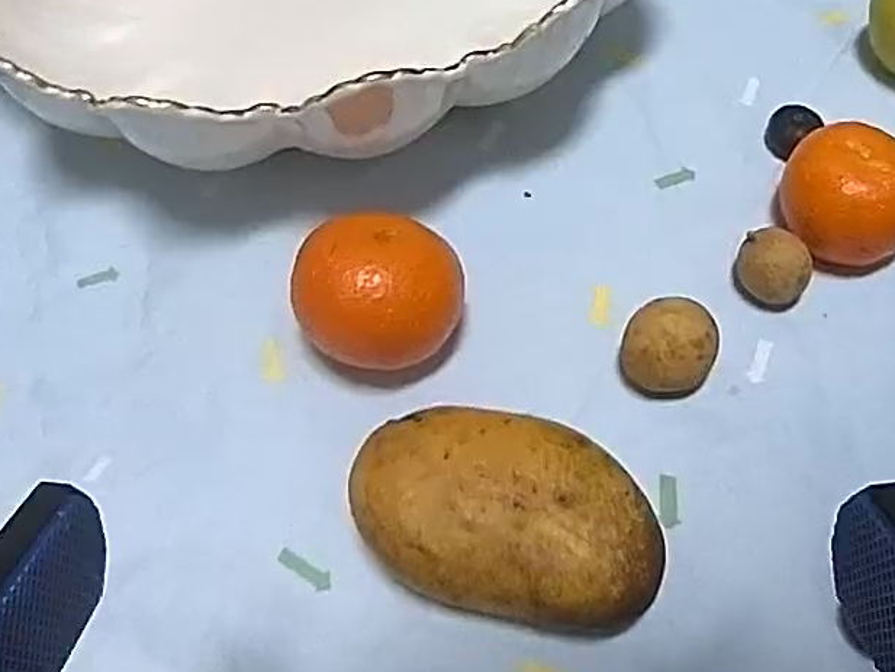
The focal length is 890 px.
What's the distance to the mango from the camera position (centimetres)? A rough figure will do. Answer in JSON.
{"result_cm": 19}
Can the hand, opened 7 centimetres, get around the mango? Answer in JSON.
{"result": true}
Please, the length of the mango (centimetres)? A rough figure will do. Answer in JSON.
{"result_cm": 7}
